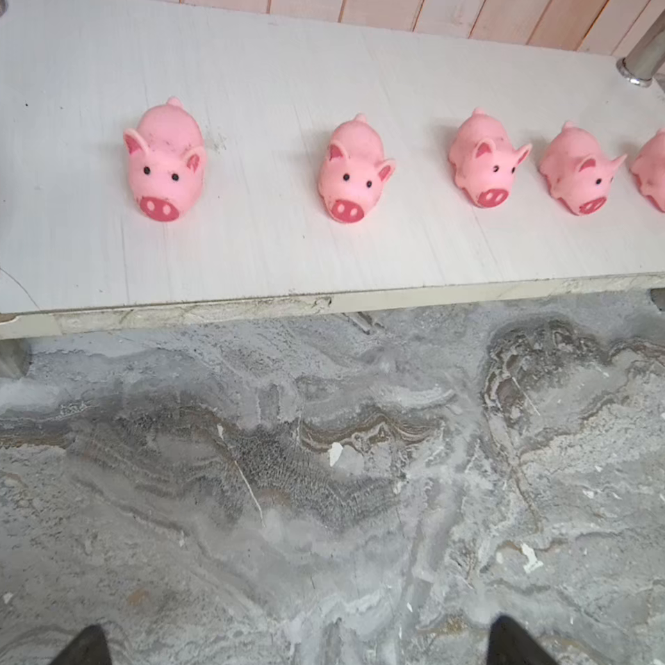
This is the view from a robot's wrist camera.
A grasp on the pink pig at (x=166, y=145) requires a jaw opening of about 3.1 cm.
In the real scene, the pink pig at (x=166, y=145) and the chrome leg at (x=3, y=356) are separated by 11.5 cm, point to point.
